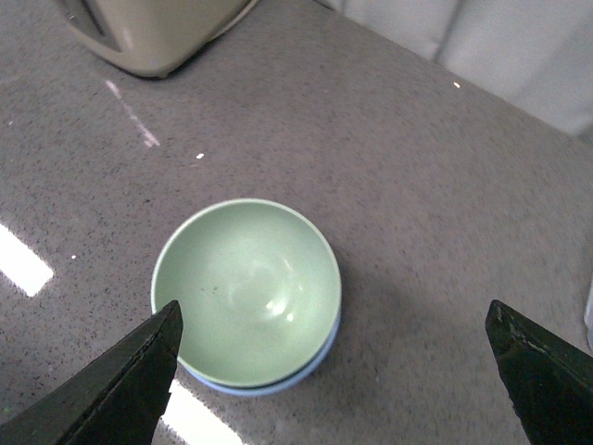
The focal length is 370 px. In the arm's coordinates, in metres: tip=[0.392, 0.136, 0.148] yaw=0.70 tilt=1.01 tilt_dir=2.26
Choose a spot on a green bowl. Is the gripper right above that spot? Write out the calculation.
Green bowl: at (250, 269)
Where the gripper would land: (301, 377)
Error right in the image ~ -0.045 m
Error up in the image ~ 0.090 m
Image right, in the arm's axes = (cos(yaw), sin(yaw)) = (cos(0.70), sin(0.70)) = (0.765, 0.644)
Image up, in the arm's axes = (-sin(yaw), cos(yaw)) = (-0.644, 0.765)
Move = error right * image right + error up * image up = -0.045 * (0.765, 0.644) + 0.090 * (-0.644, 0.765) = (-0.092, 0.040) m
Target = tip + move = (0.392, 0.136) + (-0.092, 0.040) = (0.300, 0.176) m
Length of the move = sqrt((-0.092)**2 + 0.040**2) = 0.100 m
Lined up (within 0.02 m)? 0.100 >= 0.02, so no
